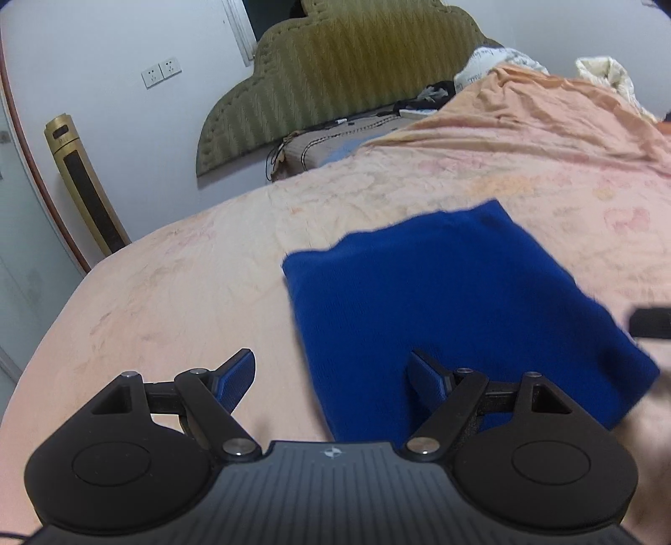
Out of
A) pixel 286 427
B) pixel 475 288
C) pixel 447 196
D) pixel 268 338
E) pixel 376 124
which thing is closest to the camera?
pixel 286 427

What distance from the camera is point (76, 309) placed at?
46.3 centimetres

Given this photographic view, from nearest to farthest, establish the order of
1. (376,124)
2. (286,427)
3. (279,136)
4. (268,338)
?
1. (286,427)
2. (268,338)
3. (376,124)
4. (279,136)

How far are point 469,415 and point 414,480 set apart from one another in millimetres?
29

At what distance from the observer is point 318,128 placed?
1275 mm

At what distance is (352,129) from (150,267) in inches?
37.20

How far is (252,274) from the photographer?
14.44 inches

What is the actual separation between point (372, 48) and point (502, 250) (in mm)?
1462

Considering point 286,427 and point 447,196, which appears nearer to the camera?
point 286,427

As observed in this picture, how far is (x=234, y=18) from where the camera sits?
3.261ft

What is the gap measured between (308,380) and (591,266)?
270 mm

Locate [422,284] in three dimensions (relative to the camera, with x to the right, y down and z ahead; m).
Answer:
(0.072, 0.003, 0.240)

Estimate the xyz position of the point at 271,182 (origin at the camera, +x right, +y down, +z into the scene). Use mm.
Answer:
(-256, -419, 1289)

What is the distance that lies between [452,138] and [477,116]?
0.11 meters

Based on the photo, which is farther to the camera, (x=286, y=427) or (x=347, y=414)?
(x=286, y=427)

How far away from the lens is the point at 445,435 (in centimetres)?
6.3

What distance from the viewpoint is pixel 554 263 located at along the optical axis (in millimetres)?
212

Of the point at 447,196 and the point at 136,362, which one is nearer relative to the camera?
the point at 136,362

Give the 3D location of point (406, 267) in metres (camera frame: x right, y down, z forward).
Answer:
(0.063, -0.010, 0.260)

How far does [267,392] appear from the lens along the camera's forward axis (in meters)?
0.22

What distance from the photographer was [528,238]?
0.24 metres

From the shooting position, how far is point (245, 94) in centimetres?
115.1

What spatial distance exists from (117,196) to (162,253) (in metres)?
0.97
